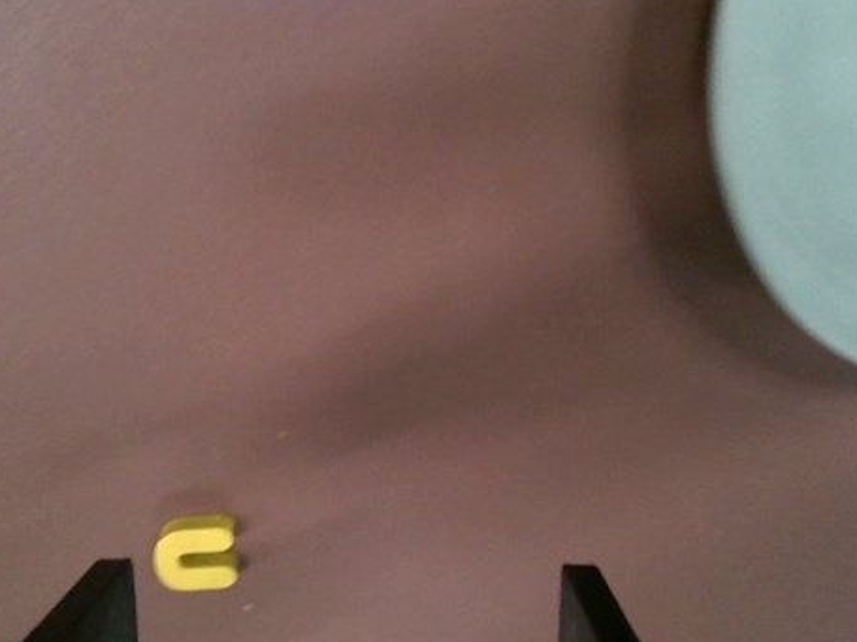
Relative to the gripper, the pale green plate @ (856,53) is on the right.
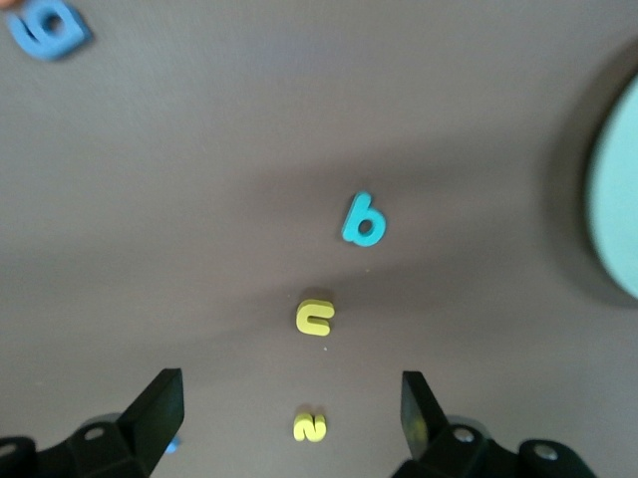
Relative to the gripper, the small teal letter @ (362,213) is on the right.
